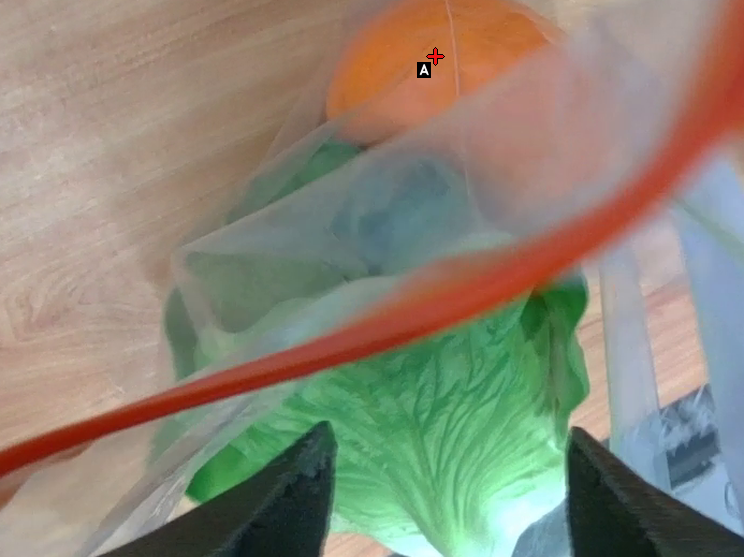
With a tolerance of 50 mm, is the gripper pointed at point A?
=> Yep.
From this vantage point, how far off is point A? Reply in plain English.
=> About 203 mm.
